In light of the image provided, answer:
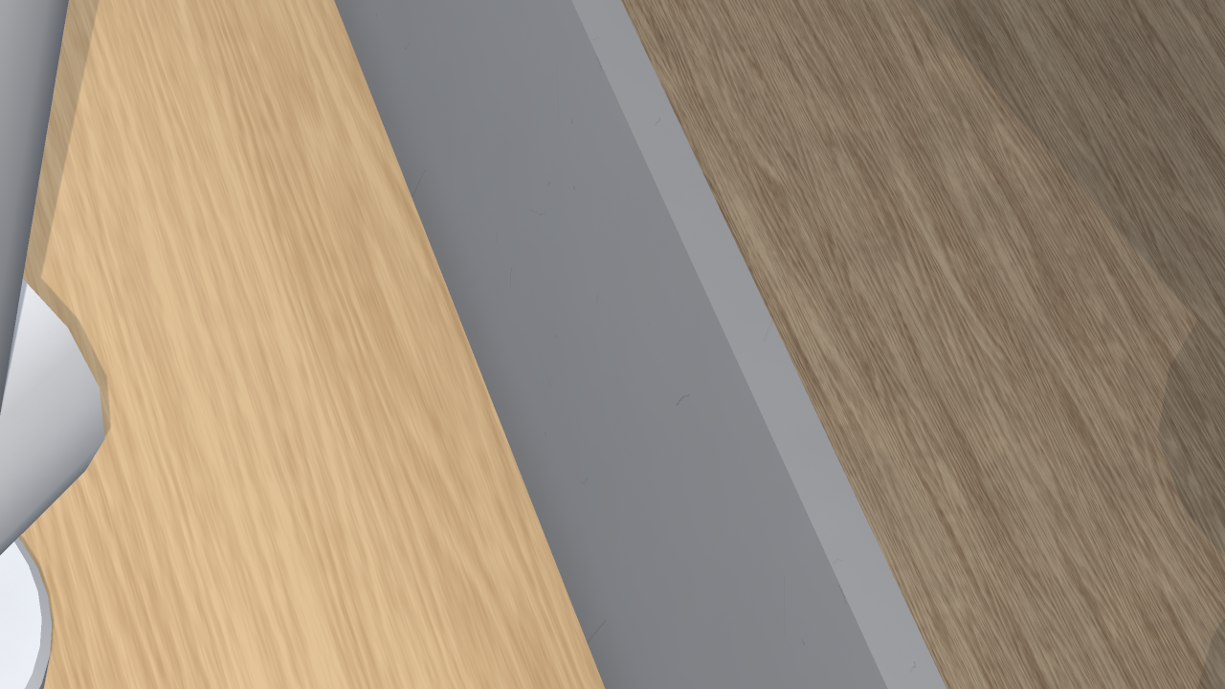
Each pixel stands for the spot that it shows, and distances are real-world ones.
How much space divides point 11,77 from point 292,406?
416mm

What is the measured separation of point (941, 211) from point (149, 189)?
115.0cm

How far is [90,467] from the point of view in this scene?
105.8 centimetres

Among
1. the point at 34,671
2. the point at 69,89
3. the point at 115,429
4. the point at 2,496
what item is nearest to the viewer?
the point at 2,496

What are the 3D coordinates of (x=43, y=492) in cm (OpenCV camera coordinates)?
(-18.8, 4.9, 88.2)

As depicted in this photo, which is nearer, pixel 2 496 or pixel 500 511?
pixel 2 496

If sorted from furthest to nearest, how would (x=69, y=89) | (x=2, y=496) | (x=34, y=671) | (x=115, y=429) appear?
(x=69, y=89) > (x=115, y=429) > (x=34, y=671) > (x=2, y=496)

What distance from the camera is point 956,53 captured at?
2.332 metres

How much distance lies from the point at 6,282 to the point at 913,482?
1.304 meters

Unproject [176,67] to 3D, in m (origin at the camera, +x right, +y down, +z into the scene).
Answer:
(-0.197, -0.125, 1.204)

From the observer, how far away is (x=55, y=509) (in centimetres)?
104.2

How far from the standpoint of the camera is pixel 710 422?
94.0 cm

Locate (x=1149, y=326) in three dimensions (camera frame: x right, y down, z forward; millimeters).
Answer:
(440, -14, 2183)

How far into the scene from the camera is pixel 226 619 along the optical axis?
103.1cm

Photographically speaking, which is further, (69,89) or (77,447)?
(69,89)

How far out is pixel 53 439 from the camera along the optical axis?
87.5cm

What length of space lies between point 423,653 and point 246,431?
0.401ft

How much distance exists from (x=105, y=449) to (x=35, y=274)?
9.2cm

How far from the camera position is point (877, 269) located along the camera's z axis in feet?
7.030

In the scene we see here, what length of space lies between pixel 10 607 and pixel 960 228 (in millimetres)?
1342

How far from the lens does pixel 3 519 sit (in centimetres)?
86.6

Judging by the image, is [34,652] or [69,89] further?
[69,89]

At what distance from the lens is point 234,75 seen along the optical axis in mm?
1210
